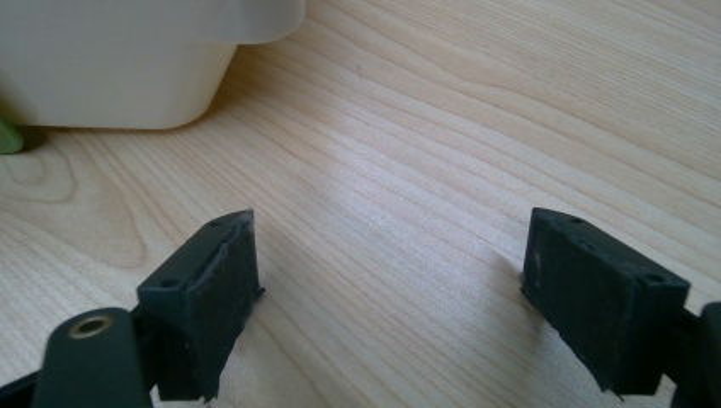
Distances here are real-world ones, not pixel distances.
Query: Please compute the straight-line distance between the spot at x=213, y=143 and the spot at x=458, y=80.
Result: 9.8 centimeters
Query: Please compute the straight-line distance between the spot at x=278, y=106 and the spot at x=310, y=310.
Result: 7.9 centimeters
Query: Please compute the straight-line distance between the spot at x=288, y=160 and the spot at x=621, y=199.
Result: 11.3 centimeters
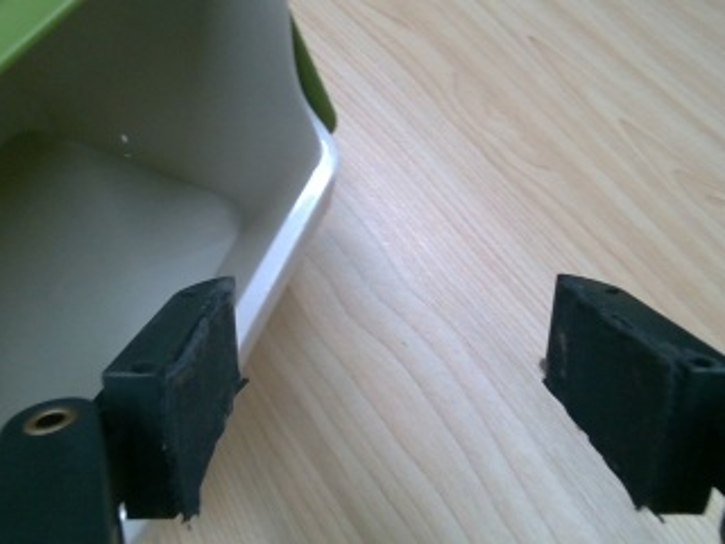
Query: Please compute the straight-line distance between the spot at x=664, y=128 and the spot at x=388, y=286.
Result: 18.5 centimeters
Query: Please compute the straight-line distance between the spot at x=282, y=372 and the spot at x=377, y=28.
Result: 20.8 centimeters
Query: Please compute the straight-line distance between the spot at x=560, y=30 and the spot at x=705, y=418.
Result: 29.3 centimeters
